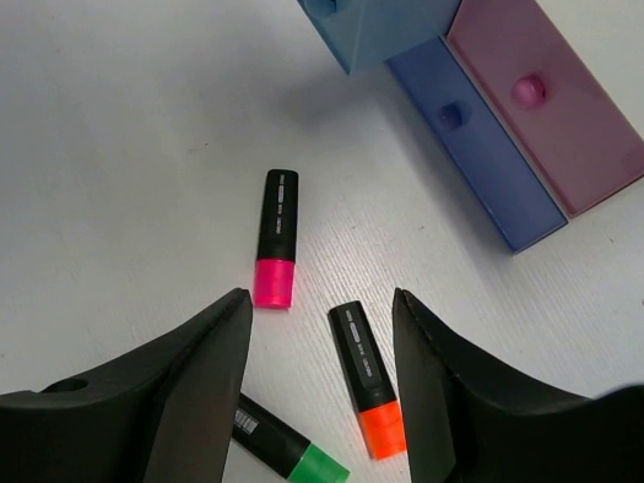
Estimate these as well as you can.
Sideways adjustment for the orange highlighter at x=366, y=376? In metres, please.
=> 0.022 meters to the right, approximately.
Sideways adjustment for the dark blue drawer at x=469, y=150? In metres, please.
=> 0.102 meters to the right, approximately.
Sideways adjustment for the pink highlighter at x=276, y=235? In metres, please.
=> 0.041 meters to the left, approximately.
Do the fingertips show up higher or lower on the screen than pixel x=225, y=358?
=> In the frame, the fingertips appear higher than pixel x=225, y=358.
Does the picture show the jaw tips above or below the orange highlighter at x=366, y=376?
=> The jaw tips appear above the orange highlighter at x=366, y=376 in the picture.
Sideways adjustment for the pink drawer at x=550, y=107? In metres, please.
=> 0.124 meters to the right, approximately.
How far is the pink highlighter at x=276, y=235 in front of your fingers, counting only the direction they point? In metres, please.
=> The pink highlighter at x=276, y=235: 0.142 meters.
